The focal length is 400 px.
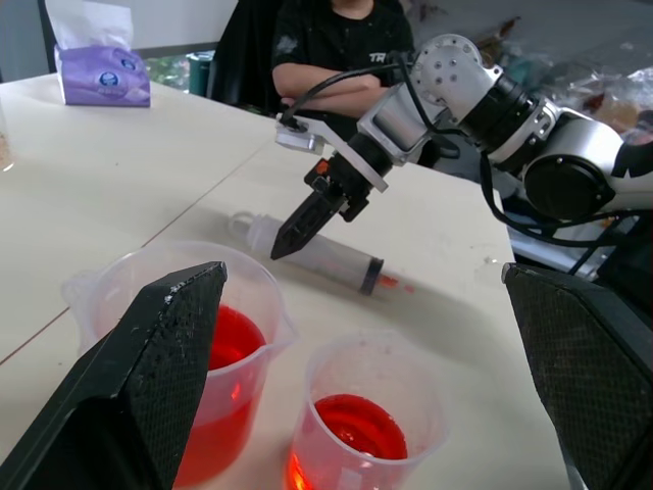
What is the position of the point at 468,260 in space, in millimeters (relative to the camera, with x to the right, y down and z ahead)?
(167, 15, 474)

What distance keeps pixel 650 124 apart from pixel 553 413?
1.621m

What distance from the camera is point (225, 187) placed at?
47.0 cm

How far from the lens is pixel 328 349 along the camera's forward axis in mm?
236

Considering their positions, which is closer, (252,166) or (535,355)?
(535,355)

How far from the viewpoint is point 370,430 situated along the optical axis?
232 mm

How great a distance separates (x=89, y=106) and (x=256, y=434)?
542mm

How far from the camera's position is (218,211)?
1.385ft

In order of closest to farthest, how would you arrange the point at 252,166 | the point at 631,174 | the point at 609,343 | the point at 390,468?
the point at 609,343, the point at 390,468, the point at 631,174, the point at 252,166

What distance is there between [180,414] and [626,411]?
74 millimetres

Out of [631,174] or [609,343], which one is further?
[631,174]

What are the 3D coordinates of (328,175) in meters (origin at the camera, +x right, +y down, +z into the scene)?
(0.000, -0.063, 0.348)

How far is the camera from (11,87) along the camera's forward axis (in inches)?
21.89

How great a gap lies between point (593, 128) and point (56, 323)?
1.386 feet

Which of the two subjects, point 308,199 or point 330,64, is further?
point 330,64

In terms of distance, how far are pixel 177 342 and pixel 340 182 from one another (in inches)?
11.35

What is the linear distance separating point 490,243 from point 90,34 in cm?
62.1

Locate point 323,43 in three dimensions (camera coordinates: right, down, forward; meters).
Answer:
(-0.010, -0.537, 1.042)

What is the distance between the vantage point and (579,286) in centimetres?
7.6

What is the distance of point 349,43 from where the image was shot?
3.436 feet

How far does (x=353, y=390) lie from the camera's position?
0.248 meters

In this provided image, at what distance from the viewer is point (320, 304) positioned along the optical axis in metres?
0.350

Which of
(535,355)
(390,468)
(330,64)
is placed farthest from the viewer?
(330,64)
